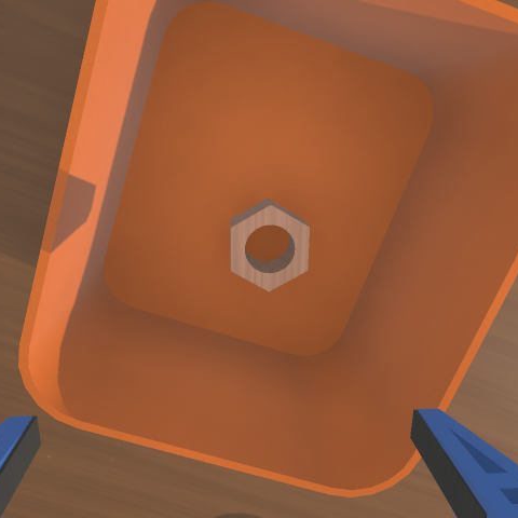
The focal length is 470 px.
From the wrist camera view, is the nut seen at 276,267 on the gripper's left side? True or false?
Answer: false
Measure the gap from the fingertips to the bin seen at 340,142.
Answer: The bin seen at 340,142 is located 10.2 cm from the end effector's fingertips.
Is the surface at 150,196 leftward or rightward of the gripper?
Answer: Relative to my fingers, the surface at 150,196 is on my left.
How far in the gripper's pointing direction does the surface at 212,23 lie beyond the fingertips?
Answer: The remaining forward travel before the fingers are even with the surface at 212,23 is 7.8 cm.
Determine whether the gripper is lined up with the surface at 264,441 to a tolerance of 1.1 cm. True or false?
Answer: false
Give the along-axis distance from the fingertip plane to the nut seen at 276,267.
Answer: The axial distance from the jaws to the nut seen at 276,267 is 6.9 cm.
